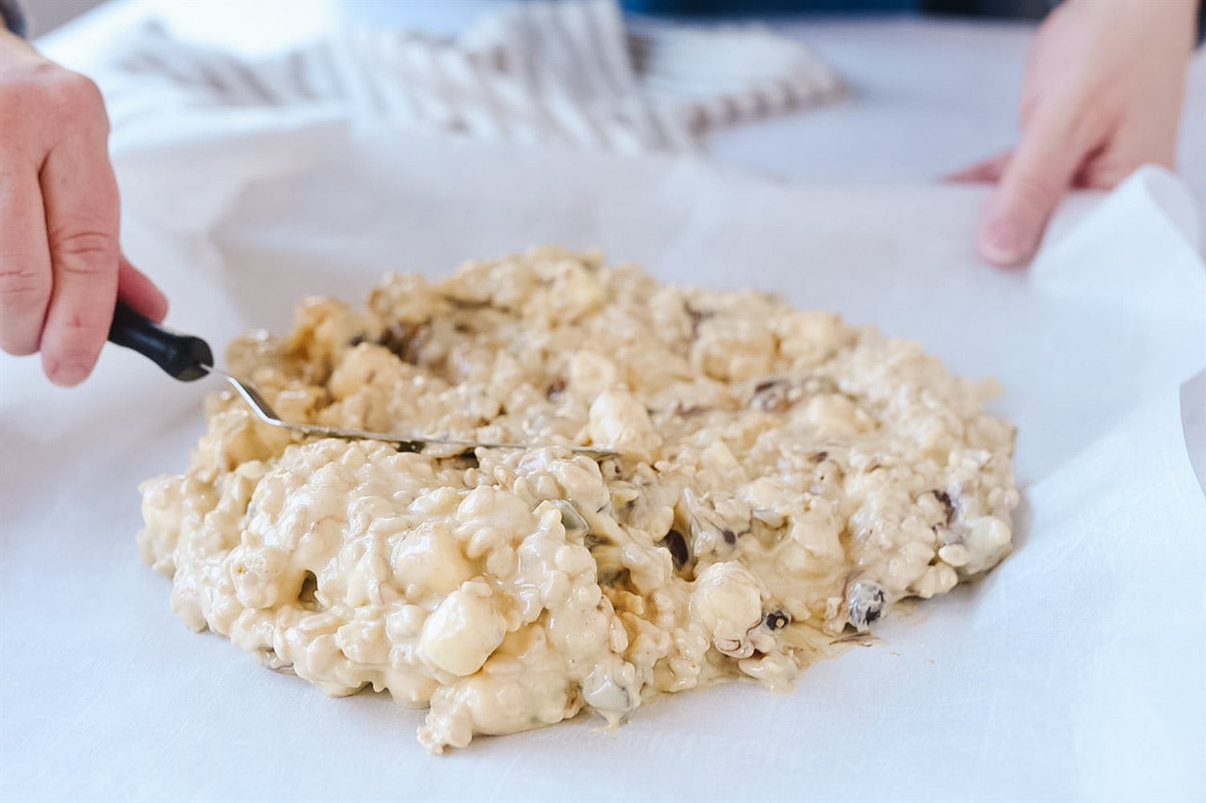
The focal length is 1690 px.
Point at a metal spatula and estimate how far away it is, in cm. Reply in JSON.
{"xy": [199, 363], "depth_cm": 55.7}
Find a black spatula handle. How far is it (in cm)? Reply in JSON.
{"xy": [160, 345], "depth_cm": 54.9}
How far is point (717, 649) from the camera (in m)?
0.483
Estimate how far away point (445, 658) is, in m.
0.452
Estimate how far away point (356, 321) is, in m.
0.604
